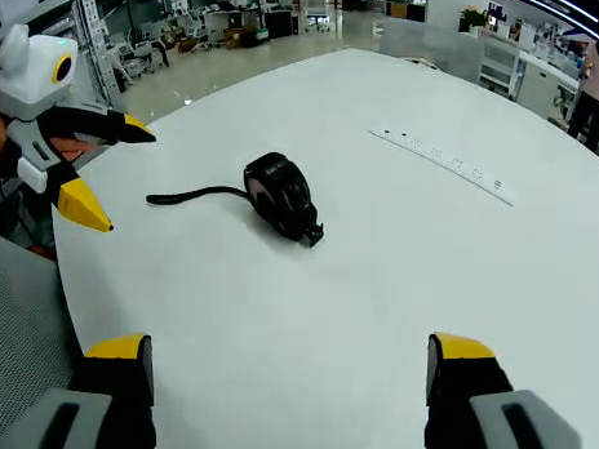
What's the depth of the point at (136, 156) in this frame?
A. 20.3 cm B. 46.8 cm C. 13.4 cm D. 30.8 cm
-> B
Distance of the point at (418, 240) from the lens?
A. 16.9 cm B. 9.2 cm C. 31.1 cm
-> C
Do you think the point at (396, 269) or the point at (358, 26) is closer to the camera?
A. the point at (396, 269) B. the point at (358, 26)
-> A
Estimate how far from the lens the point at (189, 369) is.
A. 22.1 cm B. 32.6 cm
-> A
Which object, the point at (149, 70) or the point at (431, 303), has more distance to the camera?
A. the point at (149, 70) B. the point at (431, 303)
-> A
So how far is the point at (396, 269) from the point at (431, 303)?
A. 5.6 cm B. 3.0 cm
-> A
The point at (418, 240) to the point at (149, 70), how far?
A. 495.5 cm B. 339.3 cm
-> A
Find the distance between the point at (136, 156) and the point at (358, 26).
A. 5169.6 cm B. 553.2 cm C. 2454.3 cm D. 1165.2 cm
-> B
